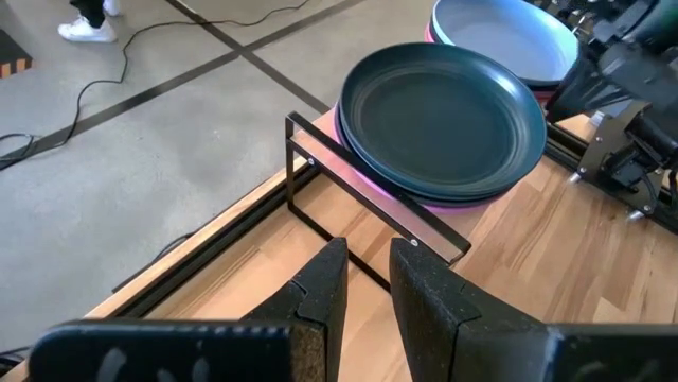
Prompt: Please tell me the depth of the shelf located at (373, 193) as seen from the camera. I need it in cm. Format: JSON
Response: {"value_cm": 32.8}

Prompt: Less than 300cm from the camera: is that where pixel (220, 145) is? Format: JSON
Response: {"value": true}

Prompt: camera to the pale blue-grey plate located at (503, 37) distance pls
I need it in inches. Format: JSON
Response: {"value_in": 18.1}

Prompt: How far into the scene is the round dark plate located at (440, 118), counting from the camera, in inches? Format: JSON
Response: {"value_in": 13.7}

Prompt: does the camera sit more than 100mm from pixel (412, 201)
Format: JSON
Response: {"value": true}

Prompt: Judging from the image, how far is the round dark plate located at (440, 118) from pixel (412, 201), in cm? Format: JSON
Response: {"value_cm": 11.0}

